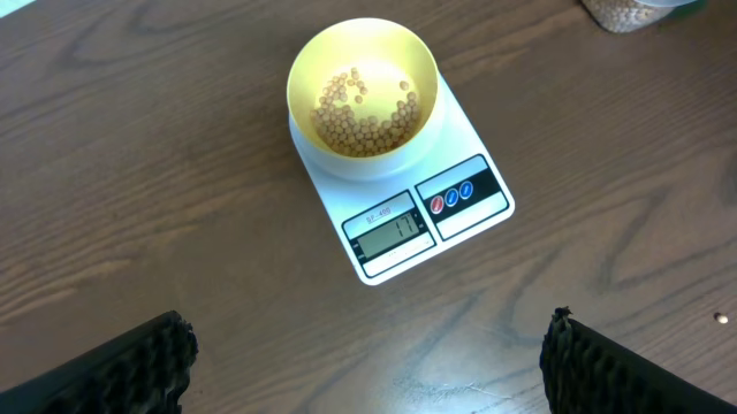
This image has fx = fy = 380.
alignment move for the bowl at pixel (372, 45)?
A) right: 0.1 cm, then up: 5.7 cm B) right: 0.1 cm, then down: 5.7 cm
A
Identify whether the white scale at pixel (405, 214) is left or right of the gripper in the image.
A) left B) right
B
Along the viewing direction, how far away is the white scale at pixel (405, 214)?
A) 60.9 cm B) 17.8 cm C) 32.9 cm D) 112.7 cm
C
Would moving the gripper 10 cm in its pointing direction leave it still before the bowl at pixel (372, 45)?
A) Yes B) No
A
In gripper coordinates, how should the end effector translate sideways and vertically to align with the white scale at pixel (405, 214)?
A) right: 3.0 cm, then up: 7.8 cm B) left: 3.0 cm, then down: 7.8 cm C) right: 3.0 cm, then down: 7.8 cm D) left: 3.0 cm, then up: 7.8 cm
C
